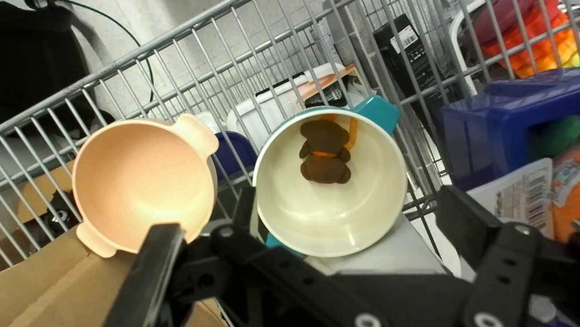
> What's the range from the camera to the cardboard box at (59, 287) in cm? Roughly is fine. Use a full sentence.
The depth of the cardboard box at (59, 287) is 26cm.
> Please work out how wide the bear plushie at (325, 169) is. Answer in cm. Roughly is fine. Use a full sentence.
The width across the bear plushie at (325, 169) works out to 4cm.
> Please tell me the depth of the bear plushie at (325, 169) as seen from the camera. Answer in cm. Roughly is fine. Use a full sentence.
In camera coordinates, the bear plushie at (325, 169) has a depth of 30cm.
